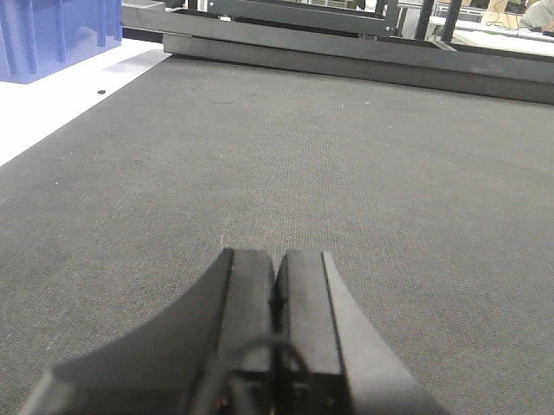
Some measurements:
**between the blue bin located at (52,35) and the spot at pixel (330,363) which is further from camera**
the blue bin located at (52,35)

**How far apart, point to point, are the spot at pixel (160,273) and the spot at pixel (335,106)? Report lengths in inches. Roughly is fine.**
22 inches

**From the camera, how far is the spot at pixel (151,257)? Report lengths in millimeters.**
328 millimeters

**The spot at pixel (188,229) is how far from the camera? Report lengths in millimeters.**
368 millimeters

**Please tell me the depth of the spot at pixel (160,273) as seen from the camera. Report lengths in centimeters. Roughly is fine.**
31 centimeters

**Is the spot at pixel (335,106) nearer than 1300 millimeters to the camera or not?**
yes

